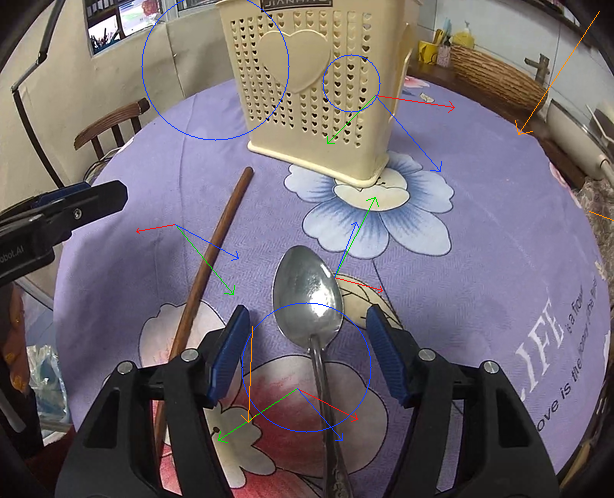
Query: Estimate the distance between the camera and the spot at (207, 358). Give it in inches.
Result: It's roughly 3.0 inches from the lens.
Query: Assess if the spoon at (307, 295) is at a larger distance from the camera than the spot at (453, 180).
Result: no
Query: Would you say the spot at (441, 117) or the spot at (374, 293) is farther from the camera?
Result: The spot at (441, 117) sits farther back.
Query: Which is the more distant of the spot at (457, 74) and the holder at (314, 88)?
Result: It would be the spot at (457, 74).
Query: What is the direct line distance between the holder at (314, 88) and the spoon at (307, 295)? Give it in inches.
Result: Around 5.3 inches.
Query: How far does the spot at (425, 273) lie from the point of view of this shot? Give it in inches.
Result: Maybe 5.3 inches.
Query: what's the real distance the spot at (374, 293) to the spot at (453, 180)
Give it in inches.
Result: Approximately 5.8 inches.
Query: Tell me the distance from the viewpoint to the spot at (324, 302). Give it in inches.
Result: 4.6 inches from the camera.
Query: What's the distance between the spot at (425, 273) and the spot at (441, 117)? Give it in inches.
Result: Close to 11.1 inches.
